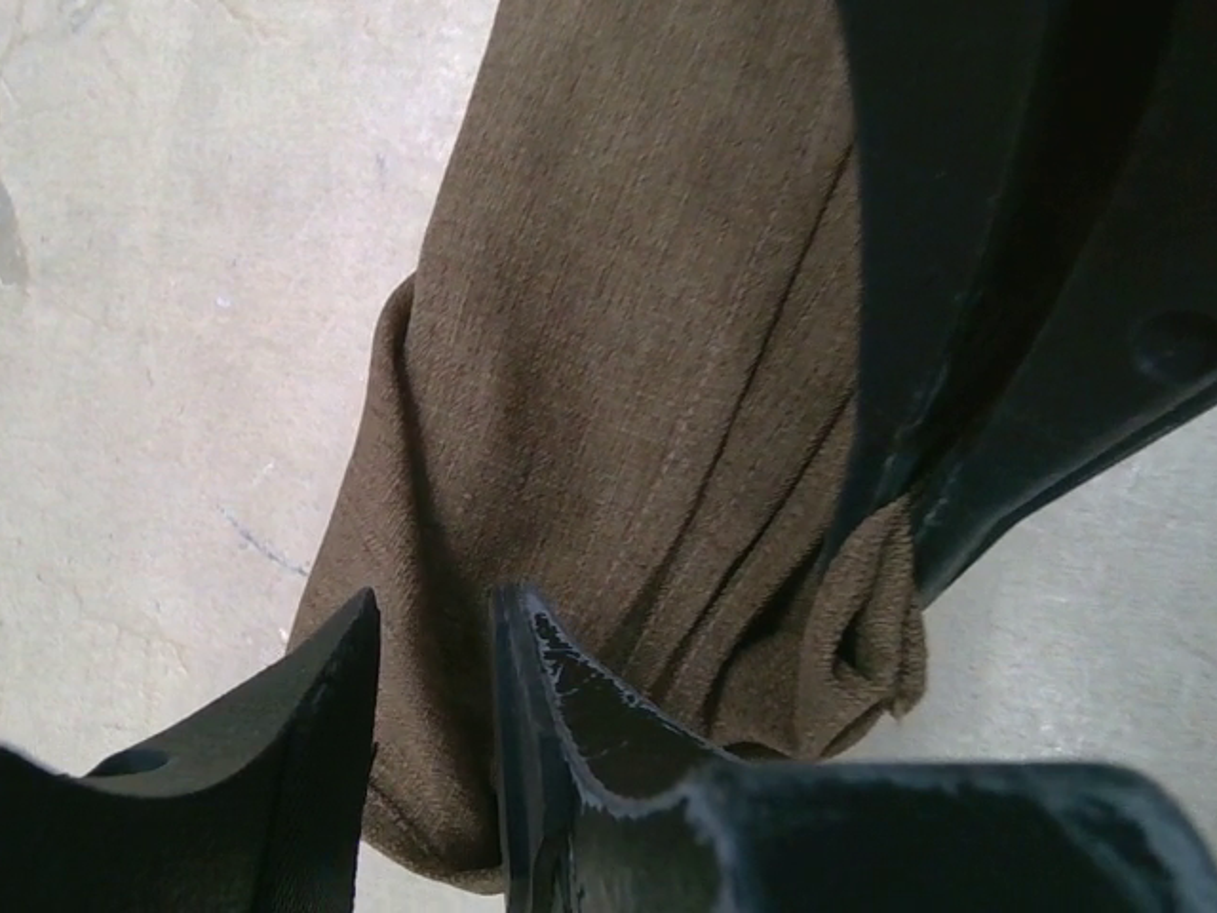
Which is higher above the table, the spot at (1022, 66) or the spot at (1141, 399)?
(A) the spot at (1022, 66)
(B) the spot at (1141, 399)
(A)
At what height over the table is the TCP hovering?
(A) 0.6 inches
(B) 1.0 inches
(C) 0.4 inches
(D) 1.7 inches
(D)
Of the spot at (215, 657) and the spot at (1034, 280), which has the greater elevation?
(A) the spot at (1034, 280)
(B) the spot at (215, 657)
(A)
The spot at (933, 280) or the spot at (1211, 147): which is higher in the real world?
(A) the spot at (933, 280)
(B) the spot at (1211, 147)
(B)
